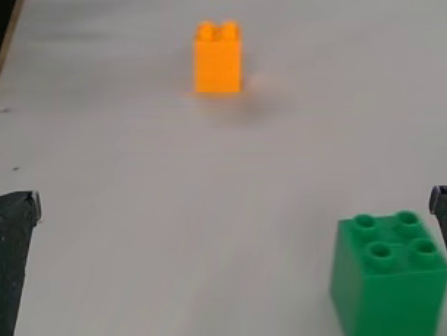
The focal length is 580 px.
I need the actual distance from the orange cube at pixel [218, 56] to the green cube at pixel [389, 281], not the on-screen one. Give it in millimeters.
221 mm
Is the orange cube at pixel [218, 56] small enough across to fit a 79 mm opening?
yes
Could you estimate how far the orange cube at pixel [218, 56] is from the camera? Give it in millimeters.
380 mm
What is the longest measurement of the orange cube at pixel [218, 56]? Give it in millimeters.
48 mm
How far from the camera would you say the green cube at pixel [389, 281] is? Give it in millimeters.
198 mm
